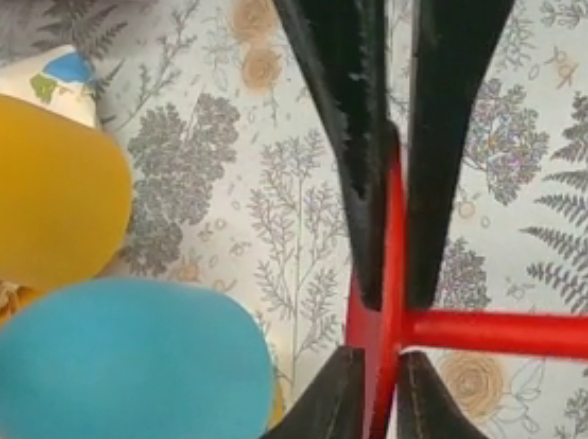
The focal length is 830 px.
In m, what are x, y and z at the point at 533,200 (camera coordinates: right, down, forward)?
(0.132, -0.011, 0.445)

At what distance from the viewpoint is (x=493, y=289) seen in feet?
1.460

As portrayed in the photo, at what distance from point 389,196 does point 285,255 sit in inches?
15.15

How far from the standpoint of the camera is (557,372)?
1.370 ft

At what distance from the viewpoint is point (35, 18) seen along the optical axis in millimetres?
671

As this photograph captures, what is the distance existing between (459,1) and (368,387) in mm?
65

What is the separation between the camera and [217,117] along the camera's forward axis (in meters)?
0.563

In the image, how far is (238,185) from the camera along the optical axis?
542 mm

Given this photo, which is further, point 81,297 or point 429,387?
point 81,297

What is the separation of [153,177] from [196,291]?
0.845ft

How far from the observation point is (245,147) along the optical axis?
21.52 inches

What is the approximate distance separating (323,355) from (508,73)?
196 mm

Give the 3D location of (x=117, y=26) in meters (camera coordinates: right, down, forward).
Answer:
(-0.126, -0.140, 0.626)

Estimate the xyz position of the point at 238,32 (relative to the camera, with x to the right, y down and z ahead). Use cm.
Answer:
(-3.6, -12.6, 57.1)

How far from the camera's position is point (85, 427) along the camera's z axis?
0.272 m

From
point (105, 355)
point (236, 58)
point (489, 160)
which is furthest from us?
point (236, 58)

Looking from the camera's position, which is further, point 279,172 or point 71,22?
point 71,22

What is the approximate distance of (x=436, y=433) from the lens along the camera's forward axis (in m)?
0.100

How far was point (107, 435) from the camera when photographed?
277 mm

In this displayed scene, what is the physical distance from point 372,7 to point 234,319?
230 millimetres

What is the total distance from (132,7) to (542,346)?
53.3 cm

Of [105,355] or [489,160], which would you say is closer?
[105,355]

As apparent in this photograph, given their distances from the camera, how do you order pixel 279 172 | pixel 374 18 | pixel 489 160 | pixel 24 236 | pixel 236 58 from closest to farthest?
pixel 374 18 → pixel 24 236 → pixel 489 160 → pixel 279 172 → pixel 236 58
